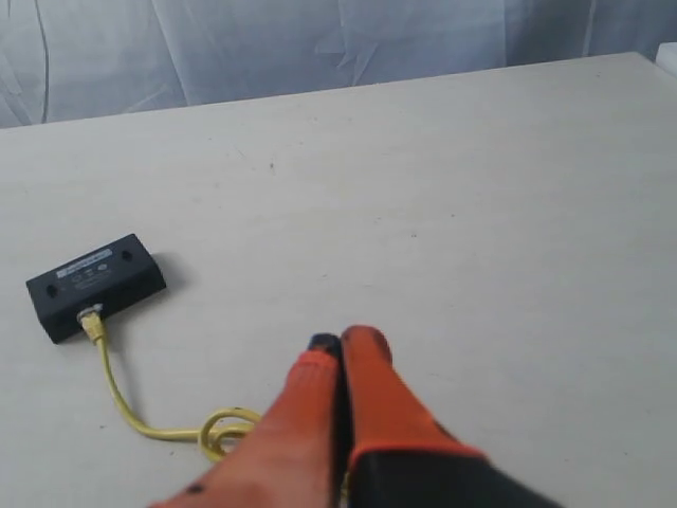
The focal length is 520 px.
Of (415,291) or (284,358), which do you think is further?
(415,291)

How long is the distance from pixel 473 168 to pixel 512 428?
25.6 centimetres

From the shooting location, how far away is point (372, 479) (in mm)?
63

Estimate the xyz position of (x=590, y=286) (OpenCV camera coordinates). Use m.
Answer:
(0.166, 0.035, 0.344)

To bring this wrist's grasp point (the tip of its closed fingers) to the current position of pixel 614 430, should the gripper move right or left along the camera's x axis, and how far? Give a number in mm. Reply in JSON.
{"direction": "right", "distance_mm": 138}

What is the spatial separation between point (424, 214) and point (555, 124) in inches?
7.65

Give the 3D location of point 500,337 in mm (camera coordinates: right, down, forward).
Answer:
(100, 64, 320)

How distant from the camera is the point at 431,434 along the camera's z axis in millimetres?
75

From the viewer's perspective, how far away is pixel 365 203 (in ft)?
1.467

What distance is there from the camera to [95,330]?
344mm

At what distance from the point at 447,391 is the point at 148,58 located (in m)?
0.654

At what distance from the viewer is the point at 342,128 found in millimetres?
565

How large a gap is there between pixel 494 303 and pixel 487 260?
42mm

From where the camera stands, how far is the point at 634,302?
33.0cm

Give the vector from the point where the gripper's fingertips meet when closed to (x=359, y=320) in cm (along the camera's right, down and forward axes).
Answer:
(1.3, 2.4, 22.3)

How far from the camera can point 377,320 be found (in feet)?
1.120

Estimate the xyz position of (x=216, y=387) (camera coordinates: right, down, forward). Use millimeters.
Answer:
(-72, 93, 313)

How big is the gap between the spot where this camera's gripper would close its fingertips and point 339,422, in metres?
0.026

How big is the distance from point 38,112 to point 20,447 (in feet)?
2.102

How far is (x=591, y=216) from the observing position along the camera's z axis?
400mm

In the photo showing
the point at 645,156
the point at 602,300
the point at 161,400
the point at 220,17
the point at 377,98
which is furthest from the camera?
the point at 220,17

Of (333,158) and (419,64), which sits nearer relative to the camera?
(333,158)

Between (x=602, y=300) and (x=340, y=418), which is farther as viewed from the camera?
(x=602, y=300)

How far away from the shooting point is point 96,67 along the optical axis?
75.4cm

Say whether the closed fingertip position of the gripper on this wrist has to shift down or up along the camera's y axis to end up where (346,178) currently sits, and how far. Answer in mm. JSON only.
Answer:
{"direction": "up", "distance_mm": 84}

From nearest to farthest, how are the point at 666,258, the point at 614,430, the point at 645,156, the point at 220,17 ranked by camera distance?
the point at 614,430 → the point at 666,258 → the point at 645,156 → the point at 220,17

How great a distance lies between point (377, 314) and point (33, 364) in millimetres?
228
